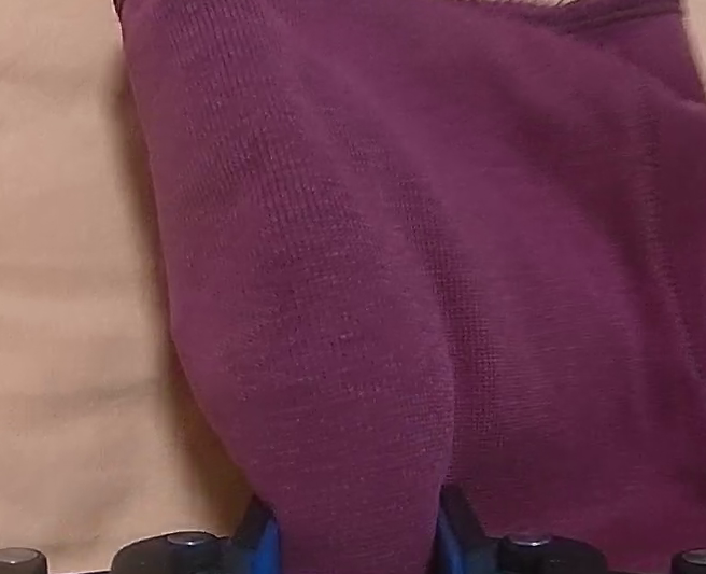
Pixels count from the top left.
Q: The spot at x=172, y=28 vs the spot at x=376, y=437, which is nearer the lens? Reply in plain English.
A: Going with the spot at x=376, y=437.
Q: is the spot at x=87, y=461 nearer to camera compared to the spot at x=342, y=304
Write 1 for yes and 0 for no.
A: 0
Q: Judging from the image, how far is the spot at x=87, y=461 from the spot at x=342, y=304, in centimetres? Reply in plain English.
A: Estimated: 9.2 cm.
Q: Work out how far the spot at x=235, y=333 is from the spot at x=376, y=437. Measure in centimetres. Reply in plain English.
A: Approximately 3.2 cm.
